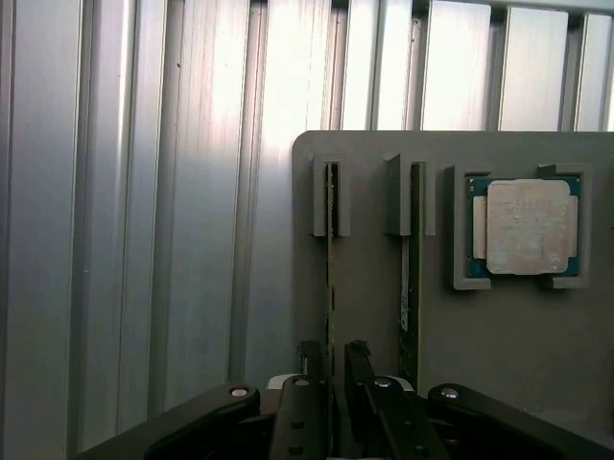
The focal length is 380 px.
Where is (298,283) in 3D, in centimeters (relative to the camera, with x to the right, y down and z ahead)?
(-0.3, 2.3, 18.4)

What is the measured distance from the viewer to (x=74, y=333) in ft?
0.613

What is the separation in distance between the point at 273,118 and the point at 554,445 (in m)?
0.162

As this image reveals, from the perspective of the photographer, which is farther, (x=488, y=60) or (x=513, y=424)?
(x=488, y=60)

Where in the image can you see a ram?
(332,248)

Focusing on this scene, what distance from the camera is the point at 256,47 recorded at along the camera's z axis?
0.188 metres

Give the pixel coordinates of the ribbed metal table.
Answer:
(174, 241)

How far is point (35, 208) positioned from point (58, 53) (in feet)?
0.250

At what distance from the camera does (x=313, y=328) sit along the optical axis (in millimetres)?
184

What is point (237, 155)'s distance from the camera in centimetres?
18.6

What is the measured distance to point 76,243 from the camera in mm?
185

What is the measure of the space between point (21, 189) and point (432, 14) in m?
0.220

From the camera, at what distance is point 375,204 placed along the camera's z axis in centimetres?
18.0

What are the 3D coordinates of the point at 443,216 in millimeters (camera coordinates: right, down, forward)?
(66, -9, 179)

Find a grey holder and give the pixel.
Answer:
[517,334]

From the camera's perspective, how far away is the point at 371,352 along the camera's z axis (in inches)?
7.17

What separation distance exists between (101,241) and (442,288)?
6.65 inches

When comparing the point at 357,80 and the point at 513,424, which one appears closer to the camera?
the point at 513,424

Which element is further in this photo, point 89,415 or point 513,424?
point 89,415

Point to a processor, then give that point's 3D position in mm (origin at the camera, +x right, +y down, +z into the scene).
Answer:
(526,226), at (100, -4, 170)

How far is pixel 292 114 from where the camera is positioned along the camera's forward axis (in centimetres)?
18.5
